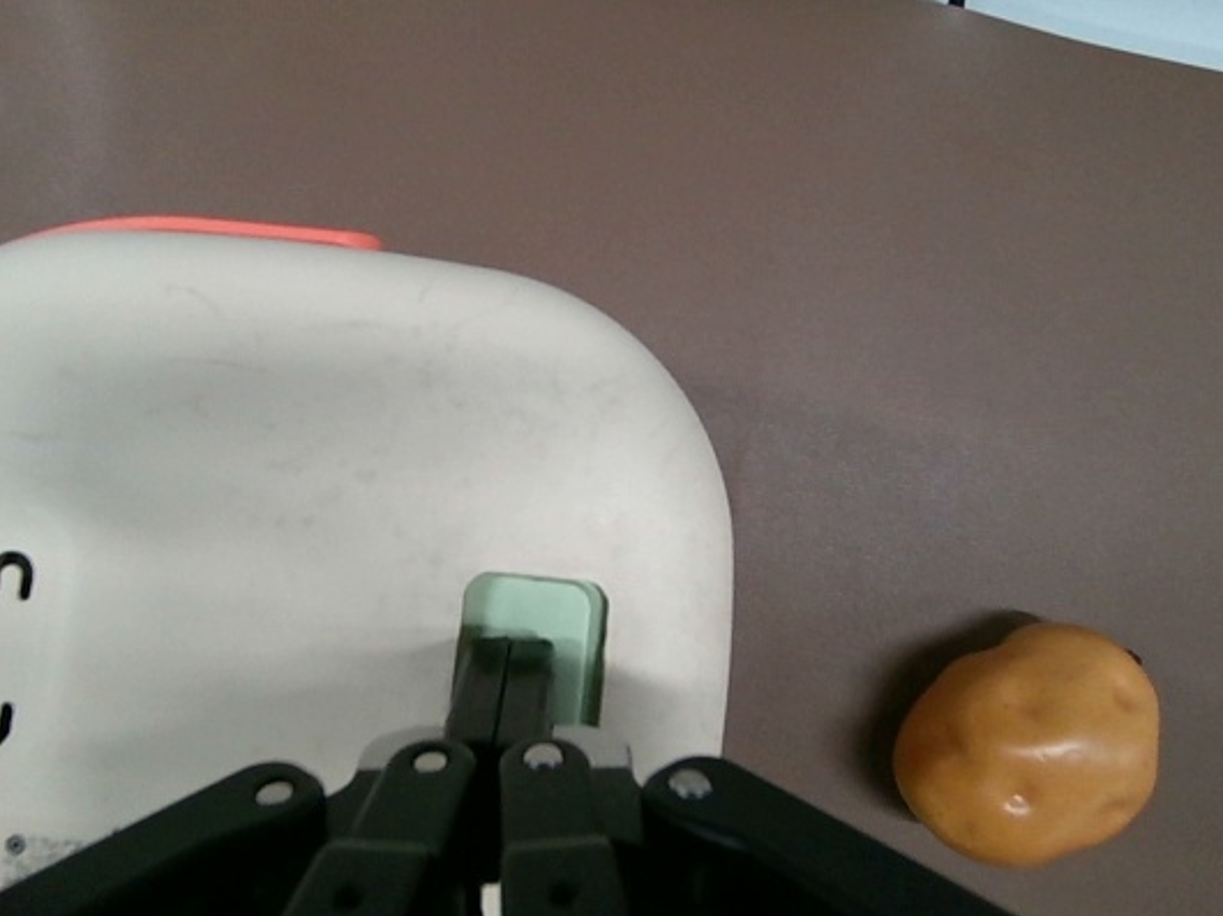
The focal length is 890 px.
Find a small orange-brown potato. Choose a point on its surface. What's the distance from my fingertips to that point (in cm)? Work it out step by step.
Where the fingertips would meet: pixel (519, 676), depth: about 15.5 cm
Small orange-brown potato: pixel (1030, 748), depth: about 28.5 cm
Ahead = object depth - fingertip depth = 28.5 - 15.5 = 13.0 cm
Right of the fingertips: about 15.7 cm
Down from the fingertips: about 6.9 cm
Distance = sqrt(ahead^2 + right^2 + down^2) = sqrt(13.0^2 + 15.7^2 + 6.9^2) = 21.5 cm
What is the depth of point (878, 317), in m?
0.351
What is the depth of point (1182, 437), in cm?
34.7
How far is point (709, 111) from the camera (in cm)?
35.8
